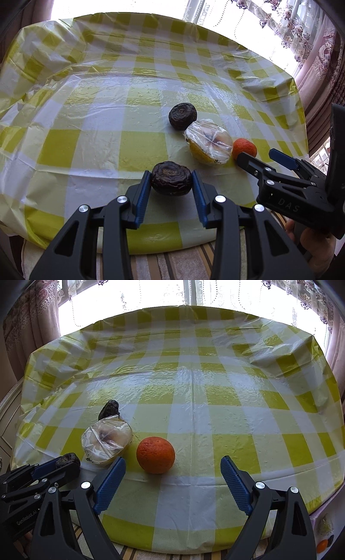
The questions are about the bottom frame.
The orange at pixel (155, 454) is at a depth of 0.12 m.
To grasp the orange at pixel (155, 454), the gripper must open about 0.04 m.
